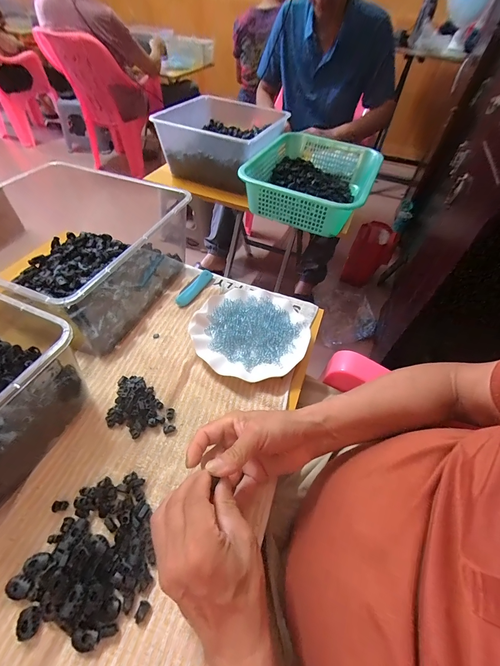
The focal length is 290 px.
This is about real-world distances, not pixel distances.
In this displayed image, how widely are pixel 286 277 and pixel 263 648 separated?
1.203 m

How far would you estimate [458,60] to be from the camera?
162.5cm

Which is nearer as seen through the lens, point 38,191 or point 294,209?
point 294,209

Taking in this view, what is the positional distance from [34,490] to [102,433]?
3.34 inches

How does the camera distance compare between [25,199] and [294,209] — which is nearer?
[294,209]

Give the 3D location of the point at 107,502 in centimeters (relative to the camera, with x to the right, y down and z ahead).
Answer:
(-15.7, 18.7, 31.5)

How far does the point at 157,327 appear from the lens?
47.6cm

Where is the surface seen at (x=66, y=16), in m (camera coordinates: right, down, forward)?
(-0.854, -1.476, 1.327)

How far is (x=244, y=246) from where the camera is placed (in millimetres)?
1380

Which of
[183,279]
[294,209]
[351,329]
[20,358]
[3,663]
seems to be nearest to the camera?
[3,663]

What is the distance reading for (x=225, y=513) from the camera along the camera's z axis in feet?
0.850

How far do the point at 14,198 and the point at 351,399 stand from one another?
6.059 ft

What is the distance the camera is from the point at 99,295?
1.477 feet

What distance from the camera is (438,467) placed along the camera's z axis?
26.5 centimetres

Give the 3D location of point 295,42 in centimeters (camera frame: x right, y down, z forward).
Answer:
(15.8, -101.9, 99.8)

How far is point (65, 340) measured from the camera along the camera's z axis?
0.280 meters

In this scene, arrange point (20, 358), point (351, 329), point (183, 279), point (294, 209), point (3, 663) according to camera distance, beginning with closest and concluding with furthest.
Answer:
point (3, 663) < point (20, 358) < point (183, 279) < point (294, 209) < point (351, 329)

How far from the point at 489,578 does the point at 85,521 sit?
354 millimetres

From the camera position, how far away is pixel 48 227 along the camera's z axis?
5.034 ft

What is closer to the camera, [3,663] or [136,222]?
[3,663]

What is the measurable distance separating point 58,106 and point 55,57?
0.785m

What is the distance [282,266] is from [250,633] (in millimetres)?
1187

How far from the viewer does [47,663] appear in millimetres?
243
